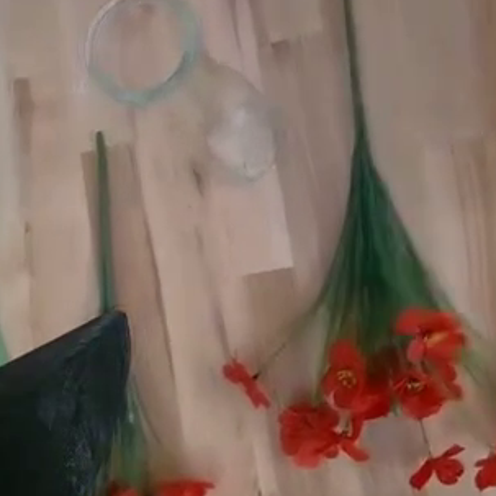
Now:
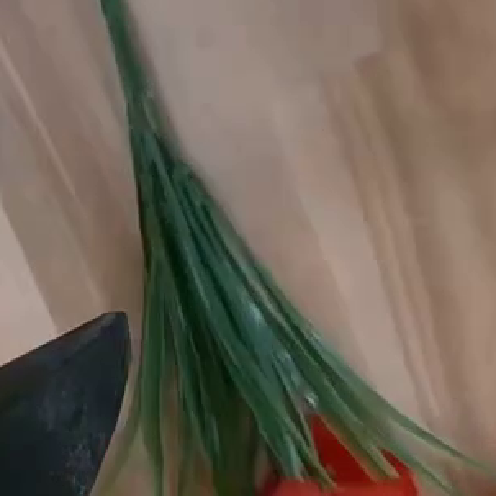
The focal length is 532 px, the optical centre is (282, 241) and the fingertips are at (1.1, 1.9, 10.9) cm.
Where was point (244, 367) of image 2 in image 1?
[390, 270]
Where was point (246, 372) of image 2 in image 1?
[391, 272]
